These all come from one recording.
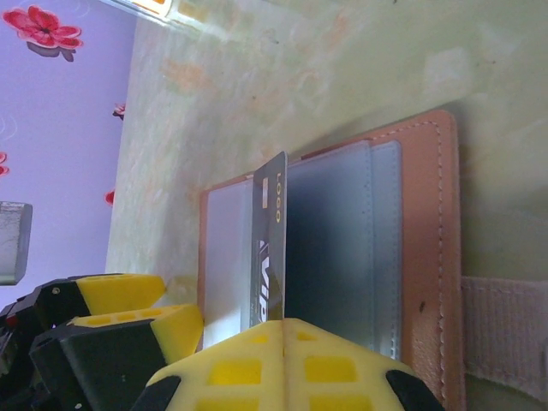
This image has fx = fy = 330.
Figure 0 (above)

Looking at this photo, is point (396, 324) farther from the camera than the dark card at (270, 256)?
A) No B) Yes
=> A
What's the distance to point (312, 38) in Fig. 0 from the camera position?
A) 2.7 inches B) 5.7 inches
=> B
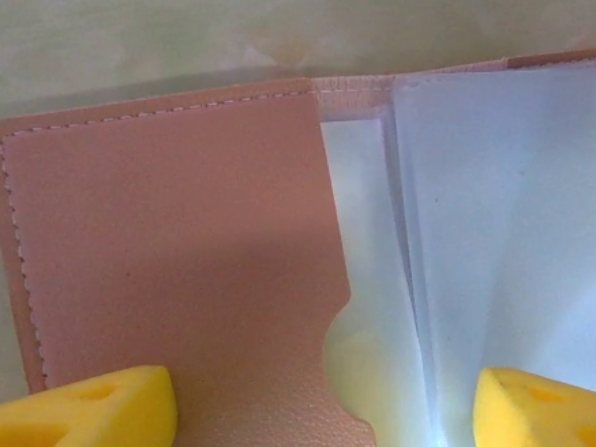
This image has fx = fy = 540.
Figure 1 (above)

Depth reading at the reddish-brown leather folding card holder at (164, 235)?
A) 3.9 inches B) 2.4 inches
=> A
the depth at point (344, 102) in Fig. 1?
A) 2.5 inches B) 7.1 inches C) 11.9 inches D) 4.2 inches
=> D
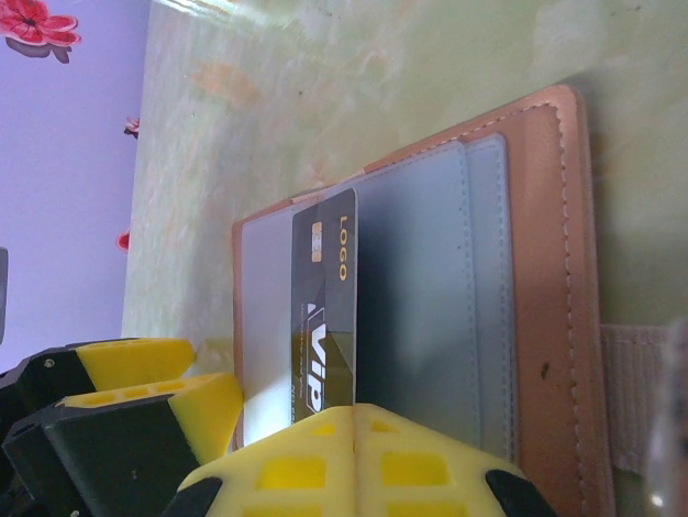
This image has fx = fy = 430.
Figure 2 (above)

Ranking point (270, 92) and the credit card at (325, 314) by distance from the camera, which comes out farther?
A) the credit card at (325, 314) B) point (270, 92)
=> B
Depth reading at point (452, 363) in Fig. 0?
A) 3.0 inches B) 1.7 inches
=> A
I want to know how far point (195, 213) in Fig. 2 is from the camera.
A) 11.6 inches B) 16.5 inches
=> A
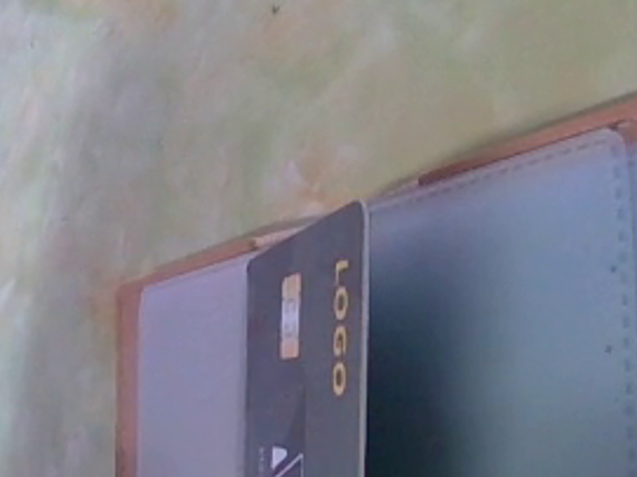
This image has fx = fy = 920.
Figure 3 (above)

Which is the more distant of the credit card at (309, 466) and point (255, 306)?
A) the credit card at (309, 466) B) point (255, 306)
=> B
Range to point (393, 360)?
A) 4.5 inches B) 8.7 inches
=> A
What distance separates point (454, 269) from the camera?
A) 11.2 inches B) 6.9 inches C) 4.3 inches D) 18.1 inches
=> C
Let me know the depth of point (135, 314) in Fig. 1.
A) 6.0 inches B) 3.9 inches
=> B
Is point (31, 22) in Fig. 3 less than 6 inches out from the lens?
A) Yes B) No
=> B
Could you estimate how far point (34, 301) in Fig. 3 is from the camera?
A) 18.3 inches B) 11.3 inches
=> B
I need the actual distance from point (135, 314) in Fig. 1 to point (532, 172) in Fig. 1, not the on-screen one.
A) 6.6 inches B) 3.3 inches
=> B
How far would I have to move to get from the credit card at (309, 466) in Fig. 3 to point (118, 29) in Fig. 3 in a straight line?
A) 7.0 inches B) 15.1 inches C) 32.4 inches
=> A
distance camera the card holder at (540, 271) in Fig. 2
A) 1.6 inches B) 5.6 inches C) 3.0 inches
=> C
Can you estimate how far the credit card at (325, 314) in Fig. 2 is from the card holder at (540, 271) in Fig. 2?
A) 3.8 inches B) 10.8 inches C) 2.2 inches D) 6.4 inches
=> C
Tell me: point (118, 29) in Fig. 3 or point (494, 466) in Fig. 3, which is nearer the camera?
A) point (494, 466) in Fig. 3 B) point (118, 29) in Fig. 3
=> A
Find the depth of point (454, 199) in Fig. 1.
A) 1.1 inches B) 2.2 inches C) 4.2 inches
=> C
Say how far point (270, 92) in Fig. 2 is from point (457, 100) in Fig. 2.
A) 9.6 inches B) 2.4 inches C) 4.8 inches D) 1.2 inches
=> C
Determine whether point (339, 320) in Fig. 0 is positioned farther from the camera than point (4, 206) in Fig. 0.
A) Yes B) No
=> B
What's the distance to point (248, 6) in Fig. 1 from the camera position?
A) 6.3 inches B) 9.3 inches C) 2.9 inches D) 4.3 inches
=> D
